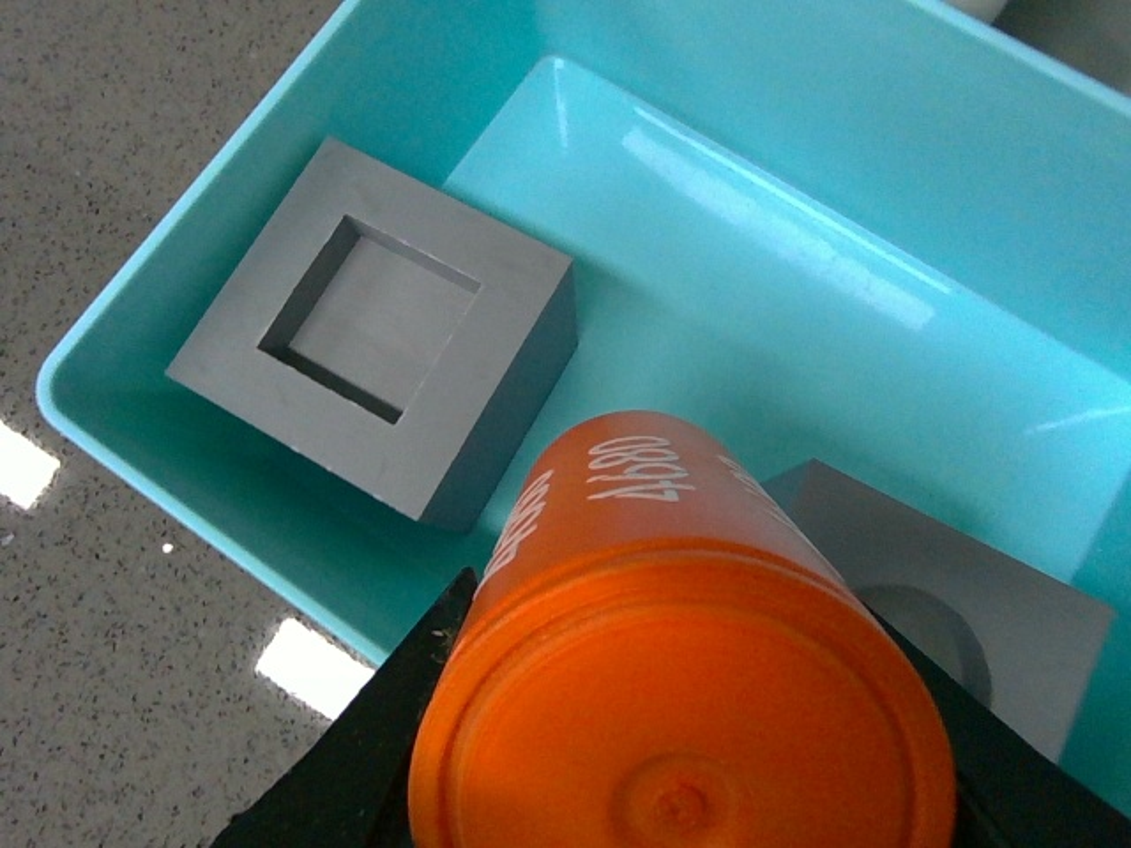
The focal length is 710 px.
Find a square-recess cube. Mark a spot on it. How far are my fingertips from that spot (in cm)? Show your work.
Where the fingertips would meet: at (621, 590), depth ≈ 10.0 cm
Square-recess cube: at (391, 331), depth ≈ 22.2 cm
Ahead = object depth - fingertip depth = 22.2 - 10.0 = 12.2 cm
Right of the fingertips ≈ -6.3 cm
Down from the fingertips ≈ -5.5 cm
Distance = sqrt(ahead^2 + right^2 + down^2) = sqrt(12.2^2 + (-6.3)^2 + (-5.5)^2) = 14.8 cm
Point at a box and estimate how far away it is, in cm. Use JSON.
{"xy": [838, 219], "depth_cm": 29.5}
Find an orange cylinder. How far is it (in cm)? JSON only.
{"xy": [665, 679], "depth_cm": 5.8}
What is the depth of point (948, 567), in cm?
19.1
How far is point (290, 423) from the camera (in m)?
0.202
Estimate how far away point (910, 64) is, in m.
0.217
